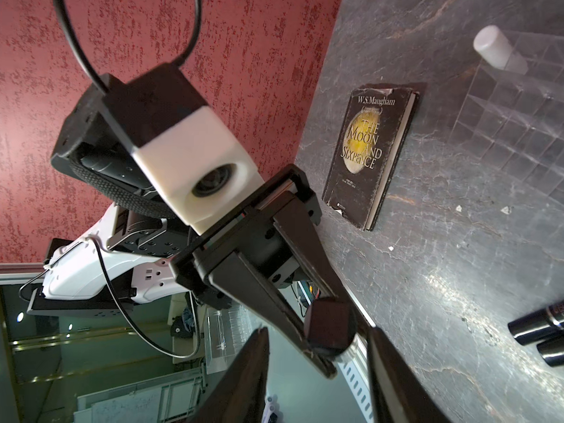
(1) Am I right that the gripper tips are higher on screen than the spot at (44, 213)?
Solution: No.
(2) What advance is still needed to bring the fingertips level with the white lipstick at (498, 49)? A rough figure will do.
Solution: Approximately 17cm.
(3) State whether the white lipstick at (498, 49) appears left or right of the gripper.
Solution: My answer: right.
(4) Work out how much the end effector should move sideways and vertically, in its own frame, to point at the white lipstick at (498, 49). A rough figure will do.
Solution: The gripper should go 15cm to the right and 11cm up.
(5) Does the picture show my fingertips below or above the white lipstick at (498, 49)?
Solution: In the picture, the fingertips are below the white lipstick at (498, 49).
